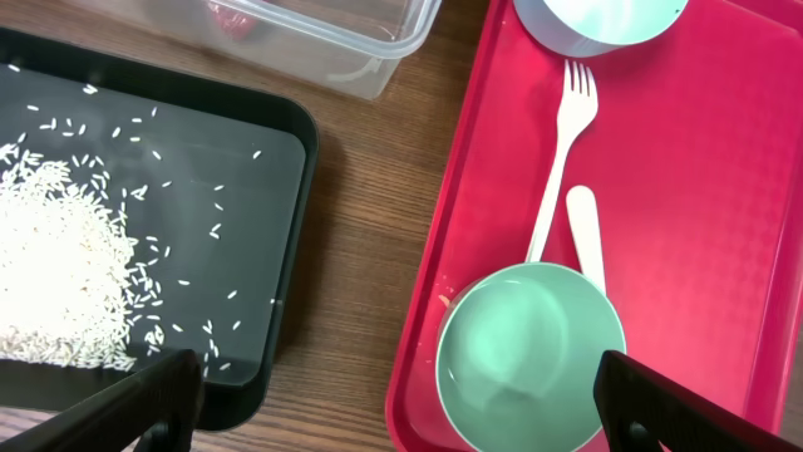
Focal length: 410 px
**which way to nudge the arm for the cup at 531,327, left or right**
It's right for the cup at 531,327.

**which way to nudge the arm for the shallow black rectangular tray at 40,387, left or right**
It's left for the shallow black rectangular tray at 40,387.

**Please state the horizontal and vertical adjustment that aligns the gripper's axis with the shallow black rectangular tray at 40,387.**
The in-plane displacement from the gripper axis to the shallow black rectangular tray at 40,387 amounts to 19.8 cm left and 10.5 cm down.

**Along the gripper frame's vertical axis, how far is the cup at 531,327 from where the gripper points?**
The TCP, moving up or down in the gripper's own frame to center on the cup at 531,327, needs to go 11.4 cm down.

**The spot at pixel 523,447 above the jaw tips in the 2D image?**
No.

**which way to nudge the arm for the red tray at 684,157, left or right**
It's right for the red tray at 684,157.

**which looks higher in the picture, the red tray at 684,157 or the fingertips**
In the picture, the red tray at 684,157 appears higher than the fingertips.

